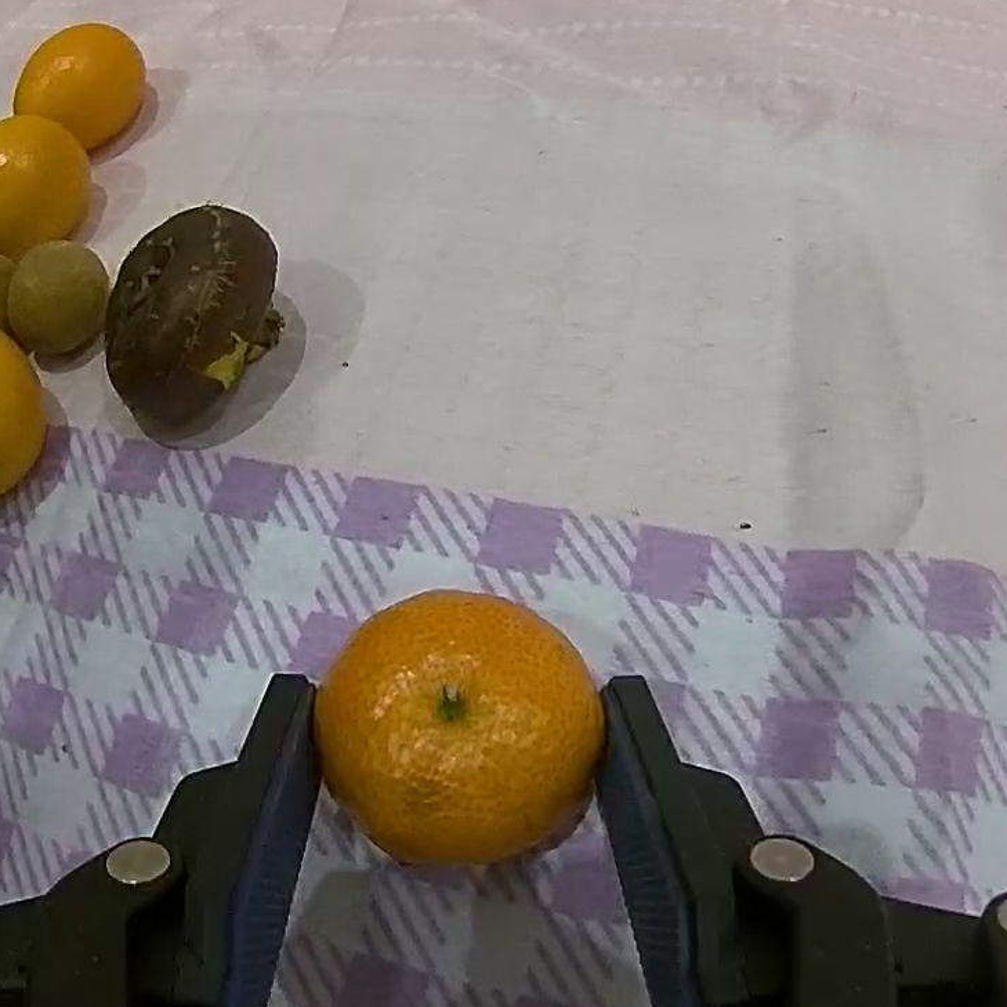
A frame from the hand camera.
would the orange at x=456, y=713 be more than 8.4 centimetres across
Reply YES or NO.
NO
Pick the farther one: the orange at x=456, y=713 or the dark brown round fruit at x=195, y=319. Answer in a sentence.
Depth comparison of the orange at x=456, y=713 and the dark brown round fruit at x=195, y=319: the farther is the dark brown round fruit.
